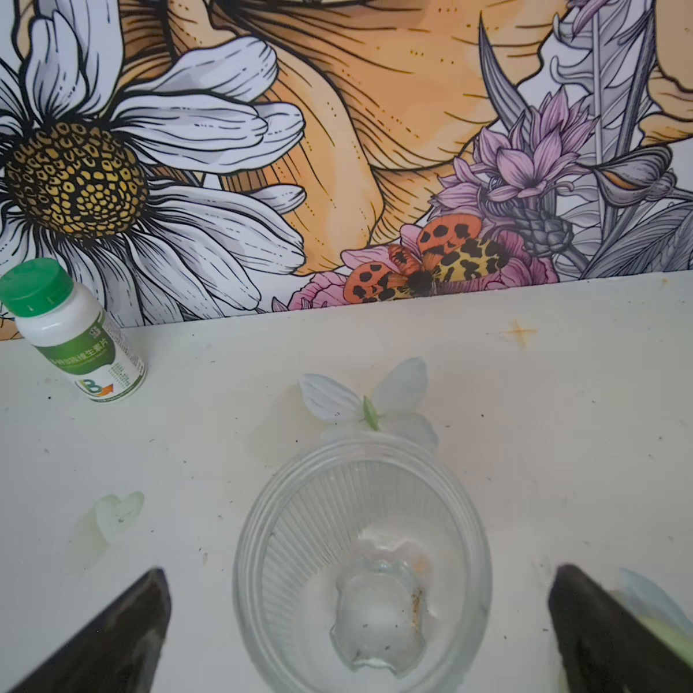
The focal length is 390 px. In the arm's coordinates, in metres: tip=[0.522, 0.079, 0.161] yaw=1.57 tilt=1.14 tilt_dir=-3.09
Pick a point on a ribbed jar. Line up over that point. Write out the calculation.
Ribbed jar: pixel (362, 559)
Where the gripper would land: (386, 644)
Gap right in the picture ≈ -0.014 m
Gap up in the picture ≈ 0.040 m
Picture right, in the arm's axes = (cos(yaw), sin(yaw)) = (cos(1.57), sin(1.57)) = (0.001, 1.000)
Picture up, in the arm's axes = (-sin(yaw), cos(yaw)) = (-1.000, 0.001)
Move = gap right · picture right + gap up · picture up = -0.014 · (0.001, 1.000) + 0.040 · (-1.000, 0.001) = (-0.040, -0.014) m
Target = tip + move = (0.522, 0.079) + (-0.040, -0.014) = (0.482, 0.065) m
Distance to move = √((-0.040)² + (-0.014)²) = 0.042 m
Already lined up (within 0.02 m)? 0.042 ≥ 0.02, so no
